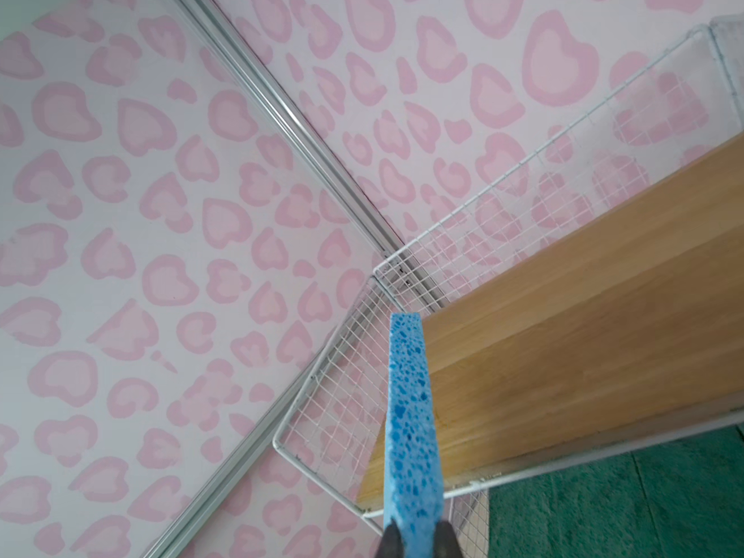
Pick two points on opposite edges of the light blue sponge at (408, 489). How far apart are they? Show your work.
Real size ≈ 1.5 cm
Opposite edges: (385, 489), (443, 489)
Apparent size = 443 - 385 = 58 px
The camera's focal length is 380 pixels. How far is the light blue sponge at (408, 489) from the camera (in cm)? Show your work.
Distance from the camera = focal length * real size / apparent size = 380 * 1.5 / 58 = 9.8 cm
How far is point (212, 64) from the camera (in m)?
0.58
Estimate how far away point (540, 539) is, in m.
0.31
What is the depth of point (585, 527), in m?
0.29
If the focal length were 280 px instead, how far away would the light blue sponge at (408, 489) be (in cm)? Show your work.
Distance from the camera = focal length * real size / apparent size = 280 * 1.5 / 58 = 7.2 cm
